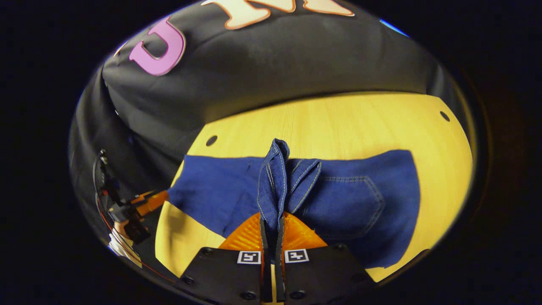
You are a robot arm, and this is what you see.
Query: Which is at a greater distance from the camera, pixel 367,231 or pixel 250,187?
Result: Farther: pixel 250,187
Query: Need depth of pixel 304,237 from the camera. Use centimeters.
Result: I'd estimate 8.3 centimetres.
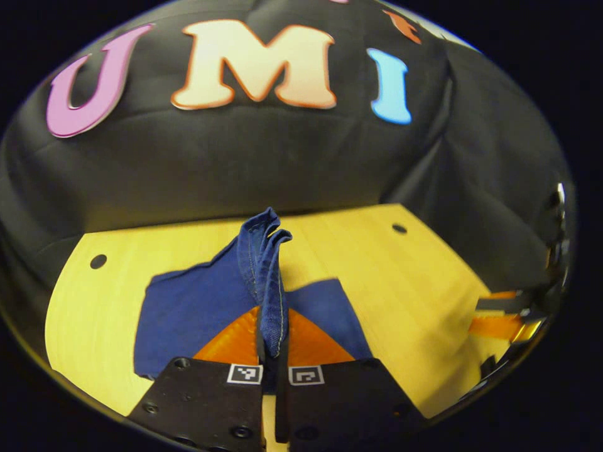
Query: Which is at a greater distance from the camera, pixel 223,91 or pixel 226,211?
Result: Farther: pixel 226,211
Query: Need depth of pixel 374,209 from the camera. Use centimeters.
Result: I'd estimate 63.2 centimetres.
